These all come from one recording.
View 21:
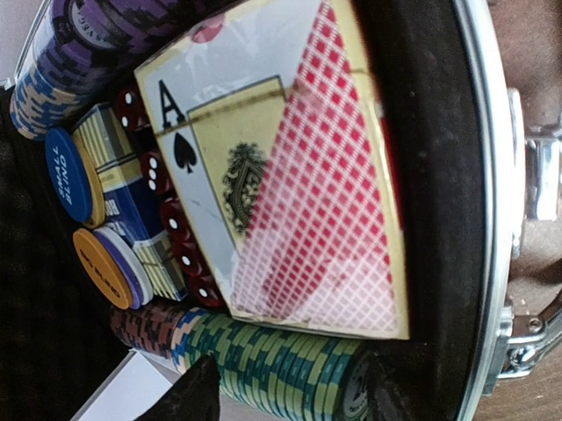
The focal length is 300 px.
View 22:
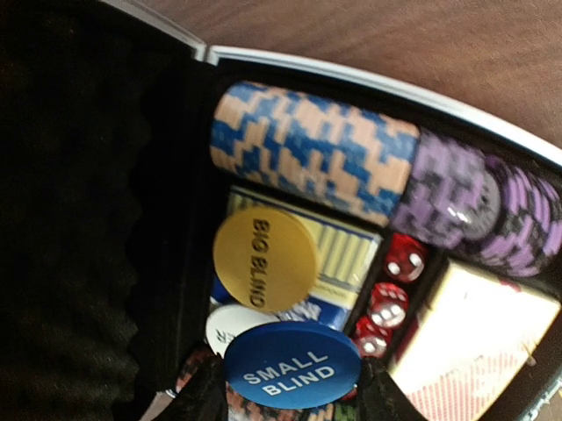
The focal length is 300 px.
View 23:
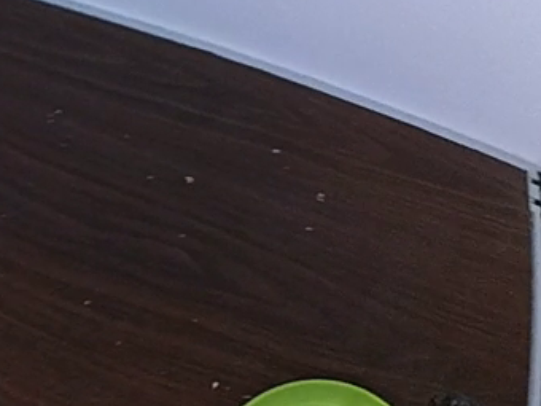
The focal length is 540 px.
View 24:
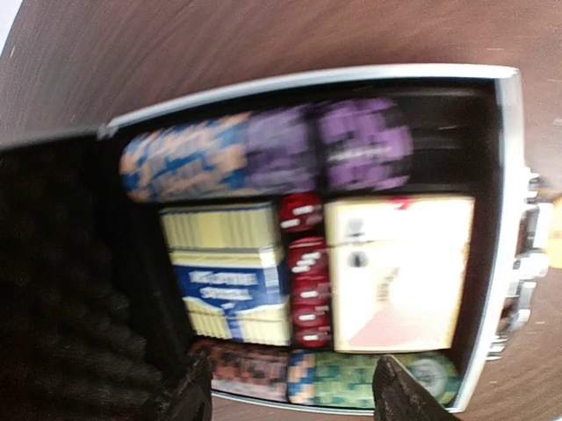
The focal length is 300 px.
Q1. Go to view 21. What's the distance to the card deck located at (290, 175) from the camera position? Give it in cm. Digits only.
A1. 6.5

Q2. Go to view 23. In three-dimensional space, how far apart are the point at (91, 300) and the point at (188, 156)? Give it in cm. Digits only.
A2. 15.4

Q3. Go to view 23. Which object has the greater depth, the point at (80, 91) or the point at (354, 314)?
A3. point at (80, 91)

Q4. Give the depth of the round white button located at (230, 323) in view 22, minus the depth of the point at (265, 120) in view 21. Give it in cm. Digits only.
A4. 7.5

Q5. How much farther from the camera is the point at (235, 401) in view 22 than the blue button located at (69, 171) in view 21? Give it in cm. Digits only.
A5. 3.0

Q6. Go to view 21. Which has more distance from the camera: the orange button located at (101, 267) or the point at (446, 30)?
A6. orange button located at (101, 267)

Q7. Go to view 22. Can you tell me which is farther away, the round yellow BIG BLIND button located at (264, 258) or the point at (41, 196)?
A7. round yellow BIG BLIND button located at (264, 258)

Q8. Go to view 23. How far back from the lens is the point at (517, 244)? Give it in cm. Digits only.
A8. 48.7

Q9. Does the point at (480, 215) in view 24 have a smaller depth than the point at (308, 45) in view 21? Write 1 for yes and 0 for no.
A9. 0

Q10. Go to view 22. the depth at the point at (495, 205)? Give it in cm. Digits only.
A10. 8.1

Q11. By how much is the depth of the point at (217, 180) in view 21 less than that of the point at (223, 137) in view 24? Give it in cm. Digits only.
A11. 4.5

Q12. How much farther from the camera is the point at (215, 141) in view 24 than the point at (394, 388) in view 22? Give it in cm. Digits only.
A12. 5.3

